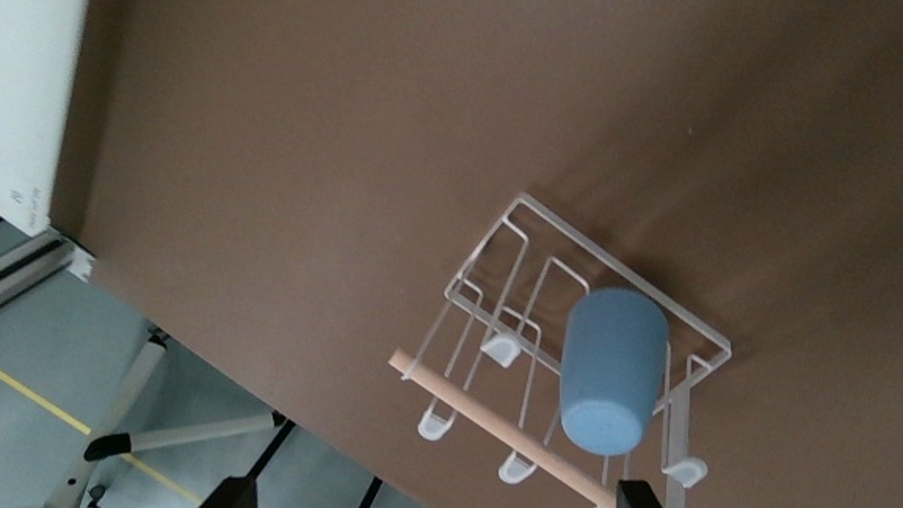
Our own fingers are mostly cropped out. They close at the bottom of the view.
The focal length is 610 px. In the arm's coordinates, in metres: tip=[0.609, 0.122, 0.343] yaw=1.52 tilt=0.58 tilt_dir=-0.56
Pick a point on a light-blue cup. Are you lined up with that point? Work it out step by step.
Light-blue cup: pixel (612, 372)
Going straight down, the gripper lands at: (604, 94)
Offset right in the picture ≈ 0.035 m
Offset up in the picture ≈ -0.140 m
Picture right, in the arm's axes = (cos(yaw), sin(yaw)) = (cos(1.52), sin(1.52)) = (0.051, 0.999)
Picture up, in the arm's axes = (-sin(yaw), cos(yaw)) = (-0.999, 0.051)
Move = offset right · picture right + offset up · picture up = 0.035 · (0.051, 0.999) + (-0.140) · (-0.999, 0.051) = (0.142, 0.028) m
Target = tip + move = (0.609, 0.122) + (0.142, 0.028) = (0.751, 0.150) m
Distance to move = √(0.142² + 0.028²) = 0.145 m
Lined up (within 0.02 m)? 0.145 ≥ 0.02, so no
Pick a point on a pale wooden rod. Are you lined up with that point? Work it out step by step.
Pale wooden rod: pixel (497, 422)
Going straight down, the gripper lands at: (604, 94)
Offset right in the picture ≈ -0.032 m
Offset up in the picture ≈ -0.168 m
Picture right, in the arm's axes = (cos(yaw), sin(yaw)) = (cos(1.52), sin(1.52)) = (0.051, 0.999)
Picture up, in the arm's axes = (-sin(yaw), cos(yaw)) = (-0.999, 0.051)
Move = offset right · picture right + offset up · picture up = -0.032 · (0.051, 0.999) + (-0.168) · (-0.999, 0.051) = (0.166, -0.041) m
Target = tip + move = (0.609, 0.122) + (0.166, -0.041) = (0.775, 0.081) m
Distance to move = √(0.166² + (-0.041)²) = 0.171 m
Lined up (within 0.02 m)? 0.171 ≥ 0.02, so no
